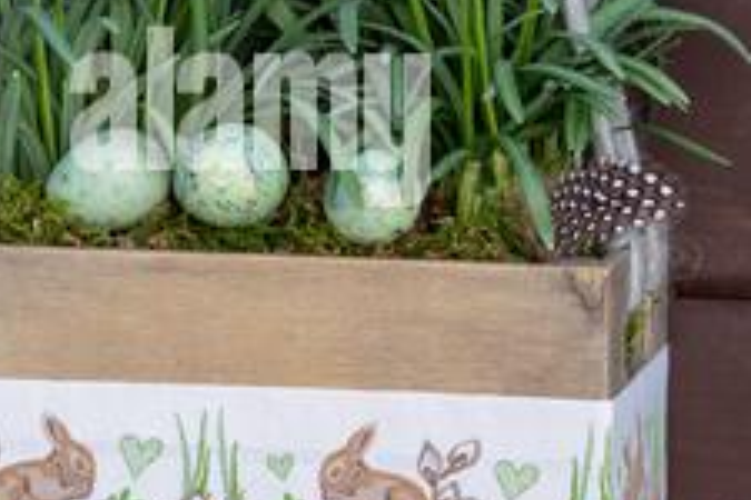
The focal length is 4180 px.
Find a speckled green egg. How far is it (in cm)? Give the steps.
Position in the image: (111, 178)
Edge pixels: (48, 188), (168, 171)
Span in pixels = √((168 − 48)² + (188 − 171)²) = 121 px
Actual span ≈ 3.7 cm
Distance from the camera = focal length × actual span / span in pixels = 4180 × 3.7 / 121 = 127.8 cm
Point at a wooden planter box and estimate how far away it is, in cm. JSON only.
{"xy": [252, 451], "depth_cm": 127.5}
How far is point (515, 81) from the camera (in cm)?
131.5
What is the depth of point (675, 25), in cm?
136.8
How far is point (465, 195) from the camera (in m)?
1.293
